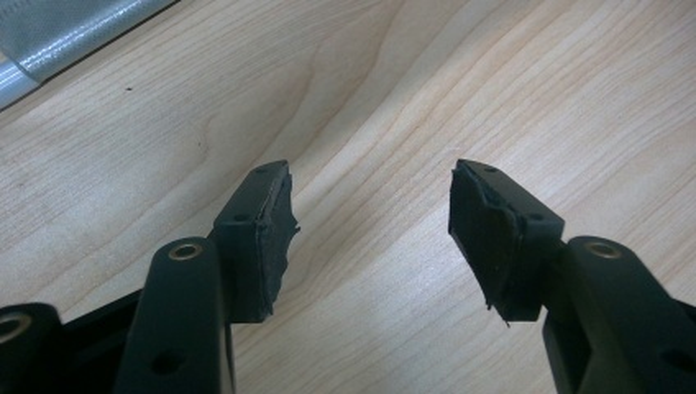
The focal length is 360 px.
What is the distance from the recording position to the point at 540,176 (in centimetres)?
15.7

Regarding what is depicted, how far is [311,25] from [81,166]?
10.8 centimetres

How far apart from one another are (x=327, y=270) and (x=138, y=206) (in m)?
0.078

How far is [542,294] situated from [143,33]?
0.545 ft

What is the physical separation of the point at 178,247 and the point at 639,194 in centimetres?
19.1

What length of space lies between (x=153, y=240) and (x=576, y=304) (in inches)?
5.43

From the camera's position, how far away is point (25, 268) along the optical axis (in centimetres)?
13.1

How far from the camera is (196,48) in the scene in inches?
5.70

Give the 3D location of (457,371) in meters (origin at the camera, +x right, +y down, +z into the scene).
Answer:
(0.045, 0.072, 0.146)

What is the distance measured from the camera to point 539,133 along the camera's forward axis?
15.9 cm

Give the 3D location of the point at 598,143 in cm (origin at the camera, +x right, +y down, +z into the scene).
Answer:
(11.4, -2.5, 16.2)

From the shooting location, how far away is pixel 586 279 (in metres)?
0.065

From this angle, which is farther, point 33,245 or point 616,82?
point 616,82

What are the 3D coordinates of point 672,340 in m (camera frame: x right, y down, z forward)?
(0.048, 0.021, 0.052)

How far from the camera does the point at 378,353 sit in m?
0.143

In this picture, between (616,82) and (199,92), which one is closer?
(199,92)

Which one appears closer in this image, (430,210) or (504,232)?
(504,232)

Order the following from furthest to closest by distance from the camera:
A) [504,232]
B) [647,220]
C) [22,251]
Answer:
[647,220] > [22,251] > [504,232]

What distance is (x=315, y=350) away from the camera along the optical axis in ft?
0.462

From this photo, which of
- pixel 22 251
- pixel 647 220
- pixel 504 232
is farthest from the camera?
pixel 647 220

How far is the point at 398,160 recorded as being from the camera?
0.151 metres

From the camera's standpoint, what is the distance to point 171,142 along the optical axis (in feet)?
0.462

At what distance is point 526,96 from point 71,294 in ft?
0.667
